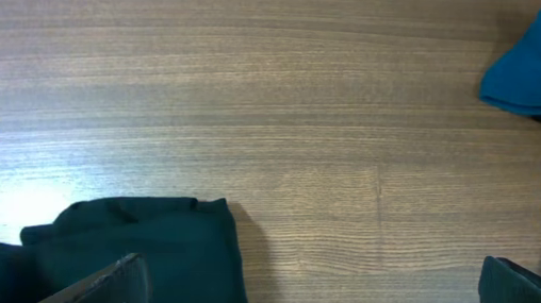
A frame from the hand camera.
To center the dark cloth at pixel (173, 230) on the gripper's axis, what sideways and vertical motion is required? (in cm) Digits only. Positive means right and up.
-12.8, -11.5
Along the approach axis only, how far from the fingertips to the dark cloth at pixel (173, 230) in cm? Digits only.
16.3
